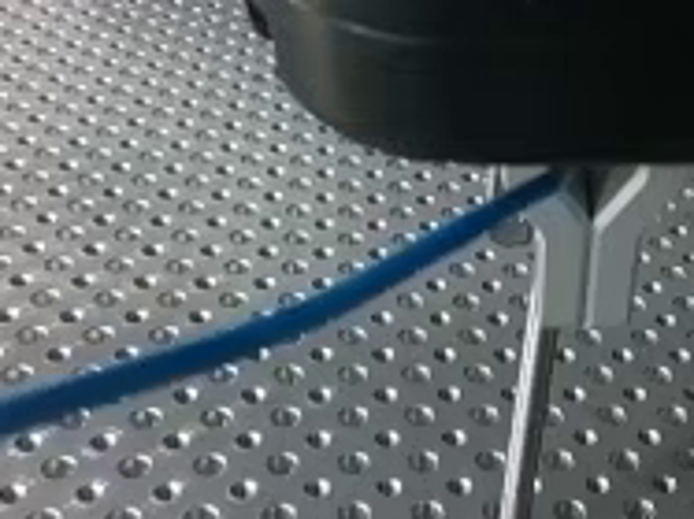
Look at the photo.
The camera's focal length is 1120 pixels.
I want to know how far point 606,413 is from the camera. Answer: 346 mm
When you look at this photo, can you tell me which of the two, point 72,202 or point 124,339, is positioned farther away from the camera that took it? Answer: point 72,202
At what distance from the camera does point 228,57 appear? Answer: 562 mm
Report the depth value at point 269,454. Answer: 328 mm
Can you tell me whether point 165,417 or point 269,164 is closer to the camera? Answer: point 165,417
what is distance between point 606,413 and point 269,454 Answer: 105 mm
